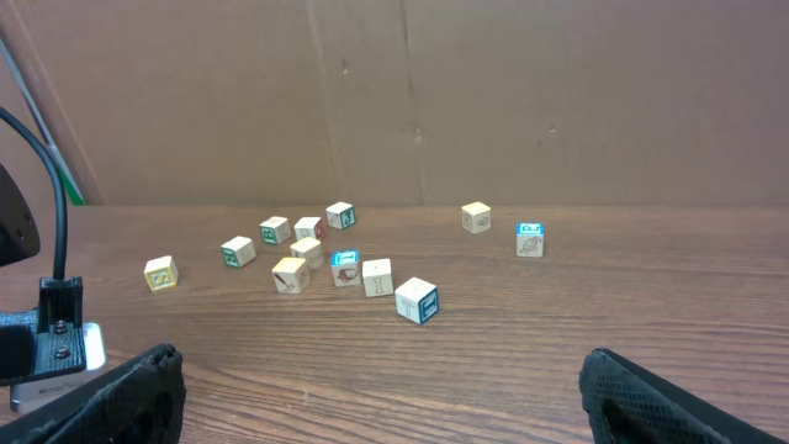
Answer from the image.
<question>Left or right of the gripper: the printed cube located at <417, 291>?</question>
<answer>right</answer>
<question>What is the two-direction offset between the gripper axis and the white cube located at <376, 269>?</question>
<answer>0.7 inches to the left and 6.3 inches down</answer>
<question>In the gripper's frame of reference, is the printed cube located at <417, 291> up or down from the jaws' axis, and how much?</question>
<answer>6.1 inches down</answer>
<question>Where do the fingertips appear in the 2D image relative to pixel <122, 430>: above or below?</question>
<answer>above</answer>
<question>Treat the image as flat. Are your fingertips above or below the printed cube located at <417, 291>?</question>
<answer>below</answer>
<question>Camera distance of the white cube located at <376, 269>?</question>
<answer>17.2 inches</answer>
